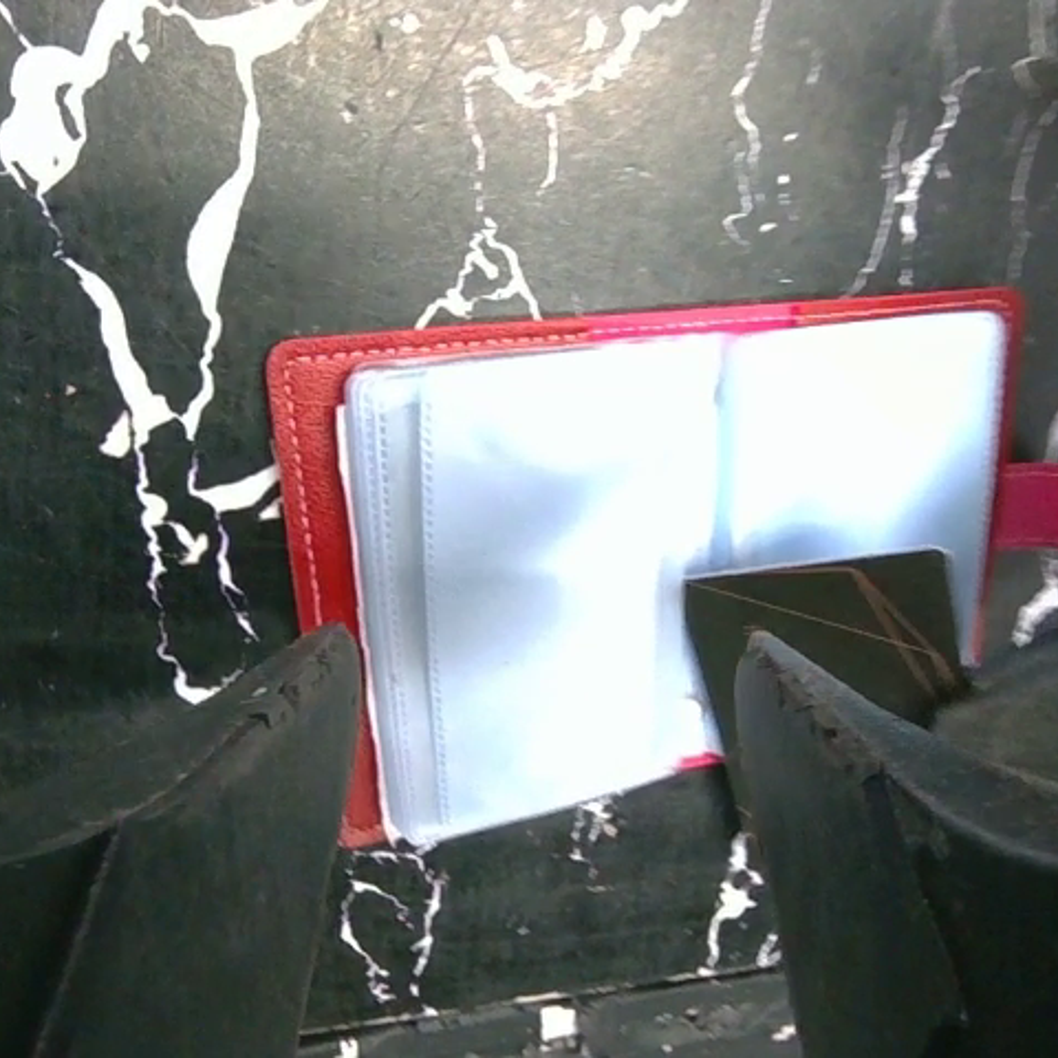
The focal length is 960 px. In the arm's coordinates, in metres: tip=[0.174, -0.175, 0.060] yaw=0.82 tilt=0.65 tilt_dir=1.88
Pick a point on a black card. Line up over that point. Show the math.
Black card: at (858, 611)
Where the gripper would land: (478, 573)
Error right in the image ≈ 0.070 m
Error up in the image ≈ -0.009 m
Image right, in the arm's axes = (cos(yaw), sin(yaw)) = (cos(0.82), sin(0.82)) = (0.682, 0.731)
Image up, in the arm's axes = (-sin(yaw), cos(yaw)) = (-0.731, 0.682)
Move = error right × image right + error up × image up = 0.070 × (0.682, 0.731) + (-0.009) × (-0.731, 0.682) = (0.054, 0.045) m
New position = tip + move = (0.174, -0.175) + (0.054, 0.045) = (0.228, -0.130) m
Distance to move = √(0.054² + 0.045²) = 0.070 m
Lined up already (within 0.02 m)? 0.070 ≥ 0.02, so no
